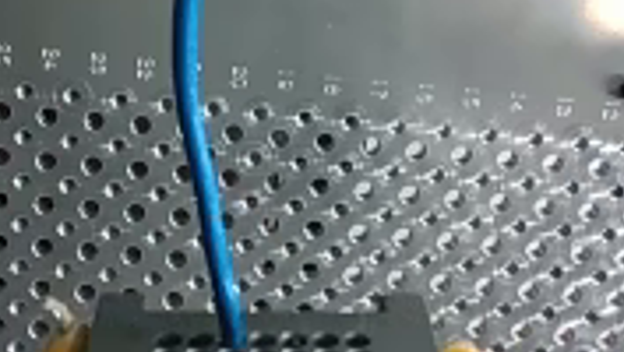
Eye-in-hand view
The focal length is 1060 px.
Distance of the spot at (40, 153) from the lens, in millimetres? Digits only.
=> 453
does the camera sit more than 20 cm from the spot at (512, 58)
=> yes
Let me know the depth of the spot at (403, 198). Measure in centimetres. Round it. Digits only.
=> 47
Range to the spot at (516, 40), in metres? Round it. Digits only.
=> 0.45
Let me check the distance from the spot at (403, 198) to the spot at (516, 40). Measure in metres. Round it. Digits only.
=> 0.08
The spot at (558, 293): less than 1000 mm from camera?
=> yes
